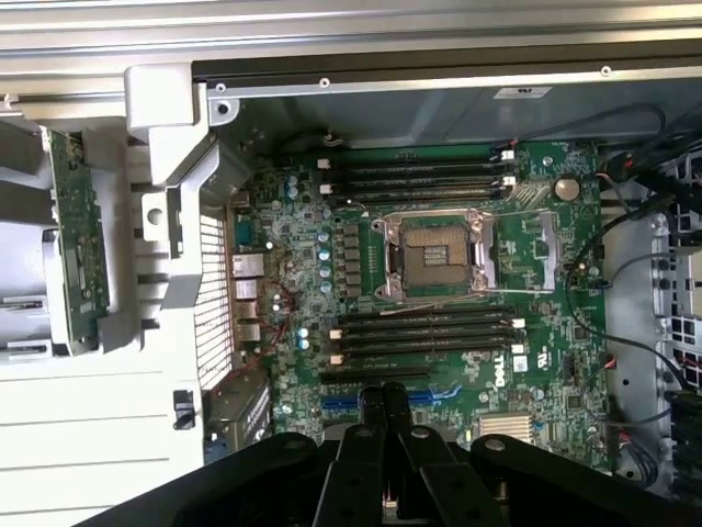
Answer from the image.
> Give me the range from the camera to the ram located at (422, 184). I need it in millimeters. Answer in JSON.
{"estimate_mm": 357}
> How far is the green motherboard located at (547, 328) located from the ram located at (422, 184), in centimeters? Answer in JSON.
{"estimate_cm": 16.0}
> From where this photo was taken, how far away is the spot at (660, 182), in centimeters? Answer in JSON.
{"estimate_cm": 34.5}
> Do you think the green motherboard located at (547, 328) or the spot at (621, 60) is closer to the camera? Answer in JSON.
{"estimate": "spot at (621, 60)"}
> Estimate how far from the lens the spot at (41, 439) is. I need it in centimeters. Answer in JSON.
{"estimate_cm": 37.9}
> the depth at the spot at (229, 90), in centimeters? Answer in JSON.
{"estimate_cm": 20.8}
